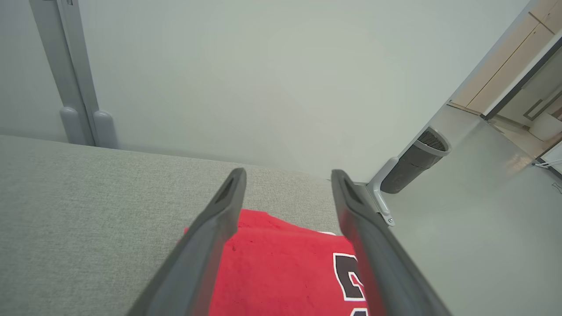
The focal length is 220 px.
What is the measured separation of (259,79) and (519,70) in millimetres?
3880

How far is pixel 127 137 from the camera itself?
0.576 meters

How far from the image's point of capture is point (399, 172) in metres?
0.954

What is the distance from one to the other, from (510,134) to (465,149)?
6.145 ft

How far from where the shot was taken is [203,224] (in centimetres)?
7.5

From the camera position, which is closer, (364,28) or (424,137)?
(364,28)

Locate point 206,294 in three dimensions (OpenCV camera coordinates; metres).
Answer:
(-0.022, 0.041, 0.065)

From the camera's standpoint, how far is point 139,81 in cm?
48.7

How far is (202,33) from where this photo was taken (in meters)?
0.446

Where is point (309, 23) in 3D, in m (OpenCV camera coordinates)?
(0.062, -0.295, 0.469)

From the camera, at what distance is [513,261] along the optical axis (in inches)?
37.47

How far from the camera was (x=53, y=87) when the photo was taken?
0.459 m

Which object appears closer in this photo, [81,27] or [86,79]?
[81,27]

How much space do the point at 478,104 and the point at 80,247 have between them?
163.90 inches

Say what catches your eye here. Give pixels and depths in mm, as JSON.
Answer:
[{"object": "garment", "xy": [281, 268], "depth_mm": 196}, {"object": "grey post", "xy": [70, 75], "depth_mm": 453}, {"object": "dark bin", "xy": [415, 164], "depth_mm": 906}]

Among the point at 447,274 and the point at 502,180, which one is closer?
the point at 447,274

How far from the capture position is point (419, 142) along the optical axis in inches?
33.47

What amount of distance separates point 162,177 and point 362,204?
0.286 metres
